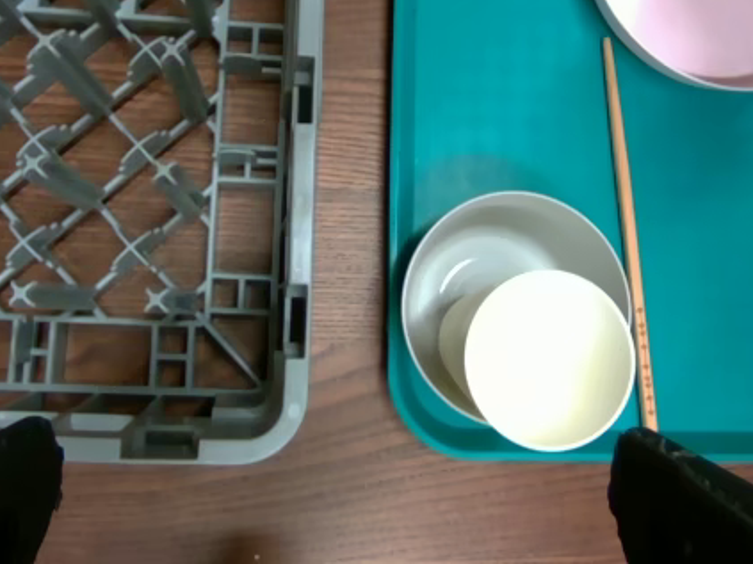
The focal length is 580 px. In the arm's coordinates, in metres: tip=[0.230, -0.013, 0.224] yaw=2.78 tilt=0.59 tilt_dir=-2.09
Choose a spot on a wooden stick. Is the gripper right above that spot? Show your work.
Wooden stick: pixel (647, 395)
Spot straight below the gripper: (298, 374)
Error right in the picture ≈ 0.208 m
Error up in the picture ≈ -0.021 m
Picture right, in the arm's axes = (cos(yaw), sin(yaw)) = (cos(2.78), sin(2.78)) = (-0.935, 0.354)
Picture up, in the arm's axes = (-sin(yaw), cos(yaw)) = (-0.354, -0.935)
Move = error right × picture right + error up × picture up = 0.208 × (-0.935, 0.354) + (-0.021) × (-0.354, -0.935) = (-0.187, 0.093) m
Target = tip + move = (0.230, -0.013) + (-0.187, 0.093) = (0.043, 0.080) m
Length of the move = √((-0.187)² + 0.093²) = 0.209 m
Lined up (within 0.02 m)? 0.209 ≥ 0.02, so no
